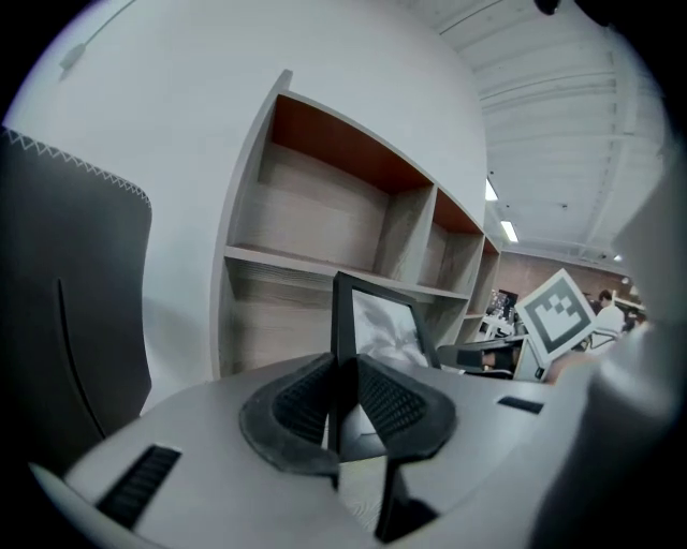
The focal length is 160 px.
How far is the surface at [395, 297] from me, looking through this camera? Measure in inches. 6.4 inches.
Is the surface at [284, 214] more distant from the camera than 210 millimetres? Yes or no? Yes.
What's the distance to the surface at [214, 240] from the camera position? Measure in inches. 9.6 inches.
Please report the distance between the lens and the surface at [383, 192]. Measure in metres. 0.372 metres.
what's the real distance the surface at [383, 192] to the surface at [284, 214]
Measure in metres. 0.245 metres.
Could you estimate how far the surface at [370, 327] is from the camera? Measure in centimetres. 13.7 centimetres.
